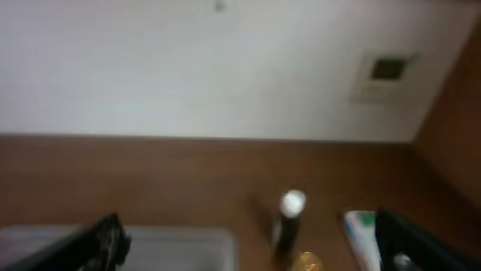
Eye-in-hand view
**What is the two-direction offset between the gripper axis and the white-green box located at column 361, row 237 in inches? Format: JSON Count right and down as positive.**
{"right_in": 8.3, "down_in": 10.4}

**Along the tool's pointing axis, how far past the tip is the white-green box located at column 361, row 237 in inches? Format: JSON**
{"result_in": 9.4}

